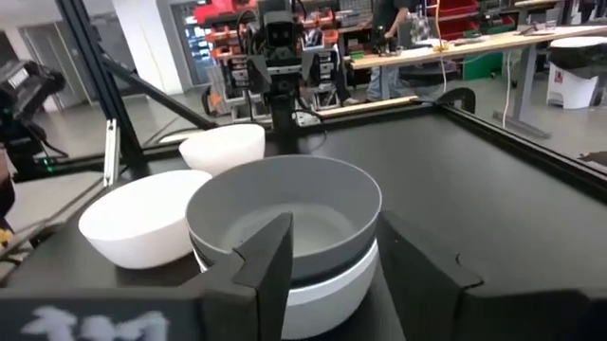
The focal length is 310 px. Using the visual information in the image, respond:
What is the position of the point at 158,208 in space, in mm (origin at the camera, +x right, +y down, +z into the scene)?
(-201, 49, 421)

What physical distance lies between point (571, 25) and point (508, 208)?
308.4 cm

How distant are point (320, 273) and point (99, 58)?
2.115ft

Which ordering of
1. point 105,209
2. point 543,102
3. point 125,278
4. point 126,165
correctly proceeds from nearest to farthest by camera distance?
point 125,278
point 105,209
point 126,165
point 543,102

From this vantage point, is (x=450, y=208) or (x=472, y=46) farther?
(x=472, y=46)

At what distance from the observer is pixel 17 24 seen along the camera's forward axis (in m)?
3.924

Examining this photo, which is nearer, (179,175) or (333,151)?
(179,175)

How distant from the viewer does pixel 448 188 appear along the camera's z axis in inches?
15.82

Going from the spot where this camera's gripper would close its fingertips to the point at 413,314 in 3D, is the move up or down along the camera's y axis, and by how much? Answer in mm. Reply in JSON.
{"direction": "down", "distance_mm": 18}

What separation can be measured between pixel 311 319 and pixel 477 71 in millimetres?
3842

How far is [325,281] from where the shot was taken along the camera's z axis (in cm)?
19.5

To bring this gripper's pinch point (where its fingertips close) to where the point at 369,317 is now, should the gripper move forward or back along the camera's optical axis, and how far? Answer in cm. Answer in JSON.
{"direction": "forward", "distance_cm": 14.3}

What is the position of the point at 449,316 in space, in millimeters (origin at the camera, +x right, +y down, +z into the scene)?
(29, 30, 63)

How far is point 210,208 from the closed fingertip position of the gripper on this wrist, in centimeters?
18.5

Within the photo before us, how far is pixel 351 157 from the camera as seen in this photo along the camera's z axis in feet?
1.728

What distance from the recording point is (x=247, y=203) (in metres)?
0.305

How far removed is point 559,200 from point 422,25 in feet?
9.238

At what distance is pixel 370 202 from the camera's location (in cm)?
25.7

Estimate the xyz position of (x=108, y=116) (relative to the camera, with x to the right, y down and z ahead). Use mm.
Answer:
(-412, -117, 640)

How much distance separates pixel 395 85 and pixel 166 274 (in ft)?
8.804

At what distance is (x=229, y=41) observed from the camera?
2.042 m

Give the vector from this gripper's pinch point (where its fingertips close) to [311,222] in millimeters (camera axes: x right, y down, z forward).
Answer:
(-5, 30, 195)

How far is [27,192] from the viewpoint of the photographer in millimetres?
2703

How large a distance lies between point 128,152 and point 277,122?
334 mm

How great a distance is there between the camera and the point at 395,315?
0.250m

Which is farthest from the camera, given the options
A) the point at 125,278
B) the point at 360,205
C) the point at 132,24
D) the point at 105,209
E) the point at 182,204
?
the point at 132,24

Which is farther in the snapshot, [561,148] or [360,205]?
[561,148]
